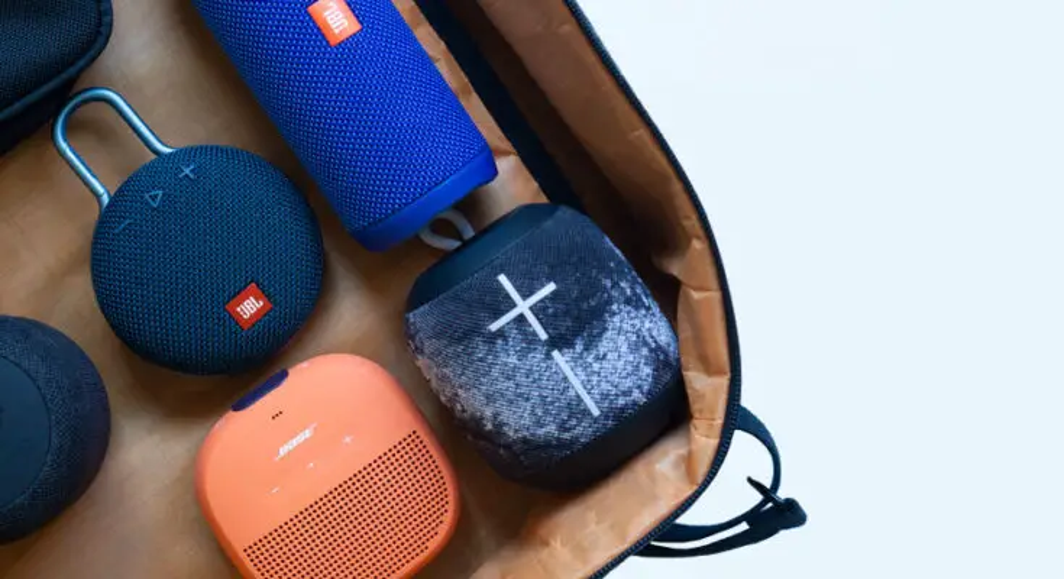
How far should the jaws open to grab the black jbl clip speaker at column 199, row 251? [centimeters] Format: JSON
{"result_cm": 9.2}
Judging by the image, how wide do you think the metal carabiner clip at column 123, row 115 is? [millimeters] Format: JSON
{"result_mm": 35}
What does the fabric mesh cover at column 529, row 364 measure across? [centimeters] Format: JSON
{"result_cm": 9.3}
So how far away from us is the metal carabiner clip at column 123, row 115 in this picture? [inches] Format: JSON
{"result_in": 24.3}
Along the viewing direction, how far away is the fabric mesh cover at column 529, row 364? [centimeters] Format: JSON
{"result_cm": 57.4}
